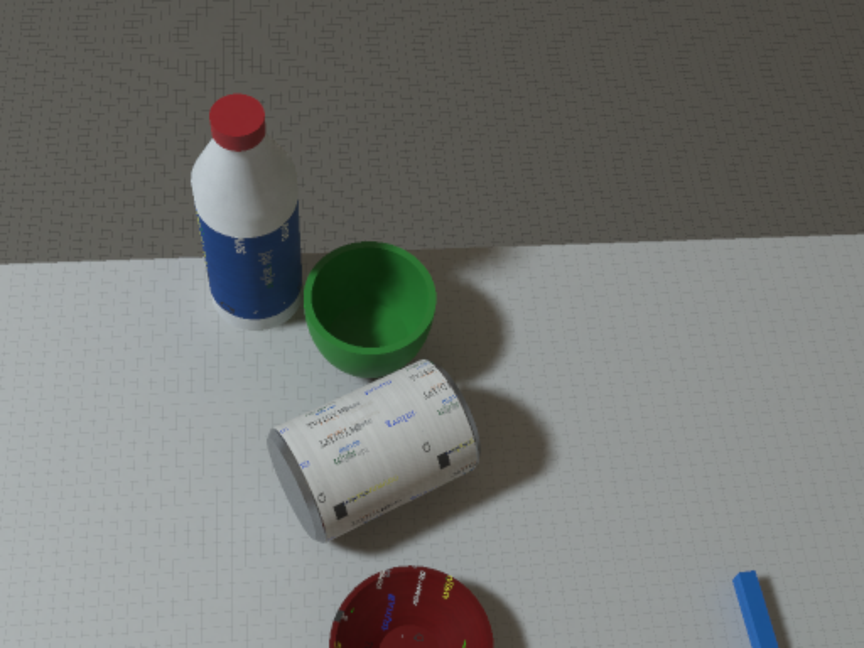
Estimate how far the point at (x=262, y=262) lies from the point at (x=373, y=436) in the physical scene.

About 13 centimeters.

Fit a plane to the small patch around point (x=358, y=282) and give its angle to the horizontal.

About 74°.

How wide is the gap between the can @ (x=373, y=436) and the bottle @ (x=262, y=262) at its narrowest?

About 9 centimeters.

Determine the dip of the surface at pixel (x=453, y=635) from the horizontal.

About 43°.

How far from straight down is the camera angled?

About 30°.

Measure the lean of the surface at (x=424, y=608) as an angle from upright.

About 47°.

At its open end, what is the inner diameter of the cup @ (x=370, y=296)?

About 7 centimeters.

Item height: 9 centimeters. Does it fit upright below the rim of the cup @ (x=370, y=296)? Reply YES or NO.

NO.

